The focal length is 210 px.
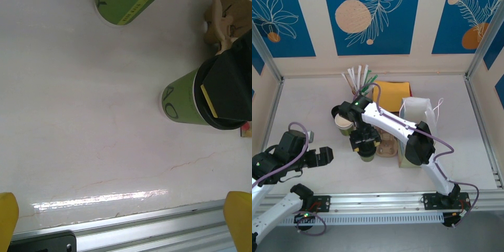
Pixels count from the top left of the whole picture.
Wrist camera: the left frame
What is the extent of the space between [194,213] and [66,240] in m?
0.215

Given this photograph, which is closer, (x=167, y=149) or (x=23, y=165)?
(x=23, y=165)

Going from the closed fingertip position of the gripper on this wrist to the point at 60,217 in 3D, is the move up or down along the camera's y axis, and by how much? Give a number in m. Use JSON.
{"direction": "down", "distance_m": 0.089}

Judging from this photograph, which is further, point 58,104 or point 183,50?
point 183,50

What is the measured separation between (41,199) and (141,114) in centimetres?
18.5

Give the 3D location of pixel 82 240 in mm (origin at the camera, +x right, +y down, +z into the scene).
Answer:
(-62, 161, 287)

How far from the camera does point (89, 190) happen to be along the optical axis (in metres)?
0.291

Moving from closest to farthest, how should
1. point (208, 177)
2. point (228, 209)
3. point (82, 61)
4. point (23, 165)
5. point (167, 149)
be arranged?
point (228, 209)
point (23, 165)
point (82, 61)
point (167, 149)
point (208, 177)

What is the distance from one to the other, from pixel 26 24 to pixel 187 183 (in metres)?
0.339

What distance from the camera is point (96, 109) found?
29.7 cm

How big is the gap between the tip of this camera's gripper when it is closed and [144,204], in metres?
0.247

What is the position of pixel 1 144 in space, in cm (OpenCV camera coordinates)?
(-15.6, 2.3, 25.0)

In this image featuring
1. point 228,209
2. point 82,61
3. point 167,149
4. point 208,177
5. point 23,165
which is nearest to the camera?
point 228,209

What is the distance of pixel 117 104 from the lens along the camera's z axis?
1.013 ft

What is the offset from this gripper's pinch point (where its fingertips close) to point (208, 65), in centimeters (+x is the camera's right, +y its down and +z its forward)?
(9.4, -10.3, 14.0)

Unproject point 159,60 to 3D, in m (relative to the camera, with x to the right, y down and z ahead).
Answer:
(0.055, -0.106, 0.338)

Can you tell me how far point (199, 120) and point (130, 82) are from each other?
0.395 ft

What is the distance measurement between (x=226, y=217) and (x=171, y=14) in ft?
1.128

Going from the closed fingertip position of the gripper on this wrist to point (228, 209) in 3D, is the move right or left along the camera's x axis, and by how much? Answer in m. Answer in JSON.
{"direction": "right", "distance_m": 0.048}

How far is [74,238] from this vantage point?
0.275 m

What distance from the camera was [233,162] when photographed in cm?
39.3

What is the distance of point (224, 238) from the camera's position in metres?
0.381

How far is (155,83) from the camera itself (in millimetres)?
334

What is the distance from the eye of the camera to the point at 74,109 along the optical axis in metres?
0.285

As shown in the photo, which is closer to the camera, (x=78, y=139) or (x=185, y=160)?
(x=78, y=139)

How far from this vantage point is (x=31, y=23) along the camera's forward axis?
0.266 meters

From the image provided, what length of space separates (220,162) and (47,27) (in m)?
0.360
